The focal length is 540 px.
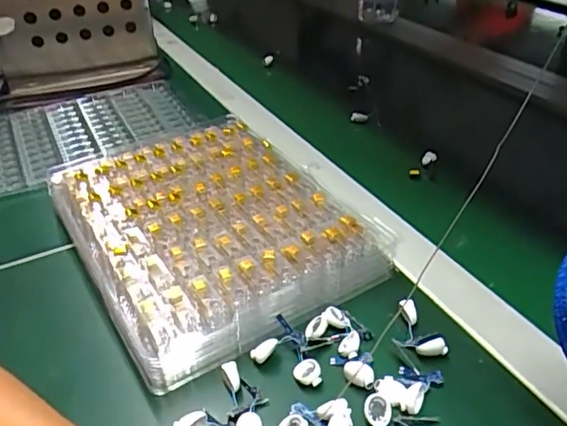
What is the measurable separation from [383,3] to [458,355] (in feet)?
2.42

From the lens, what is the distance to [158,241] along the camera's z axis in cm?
40.6

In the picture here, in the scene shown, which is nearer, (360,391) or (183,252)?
(360,391)

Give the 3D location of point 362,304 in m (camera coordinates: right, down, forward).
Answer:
(0.057, 0.066, 0.391)

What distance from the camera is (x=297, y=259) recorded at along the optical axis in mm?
382

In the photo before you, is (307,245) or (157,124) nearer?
(307,245)

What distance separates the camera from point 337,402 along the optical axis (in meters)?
0.30

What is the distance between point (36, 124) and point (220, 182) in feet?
1.07

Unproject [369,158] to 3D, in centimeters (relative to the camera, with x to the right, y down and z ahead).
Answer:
(10.9, -6.9, 68.5)

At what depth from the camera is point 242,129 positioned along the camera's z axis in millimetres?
541

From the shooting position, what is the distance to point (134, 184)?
1.516ft

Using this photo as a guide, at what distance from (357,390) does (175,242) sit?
0.17m

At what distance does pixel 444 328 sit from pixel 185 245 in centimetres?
19.0

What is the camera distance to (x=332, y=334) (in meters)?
0.36

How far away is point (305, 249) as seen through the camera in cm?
38.7

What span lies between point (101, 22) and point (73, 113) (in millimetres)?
166

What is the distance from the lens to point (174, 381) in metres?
0.33

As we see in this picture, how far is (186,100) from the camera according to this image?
0.70 meters

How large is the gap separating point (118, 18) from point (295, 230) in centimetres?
48.9

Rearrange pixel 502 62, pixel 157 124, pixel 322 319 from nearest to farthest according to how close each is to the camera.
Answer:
pixel 322 319 < pixel 157 124 < pixel 502 62

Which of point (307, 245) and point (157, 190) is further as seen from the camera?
point (157, 190)

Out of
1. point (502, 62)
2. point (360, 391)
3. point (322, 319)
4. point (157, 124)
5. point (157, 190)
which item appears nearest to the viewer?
point (360, 391)

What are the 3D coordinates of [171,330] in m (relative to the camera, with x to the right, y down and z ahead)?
(-0.070, 0.073, 0.336)
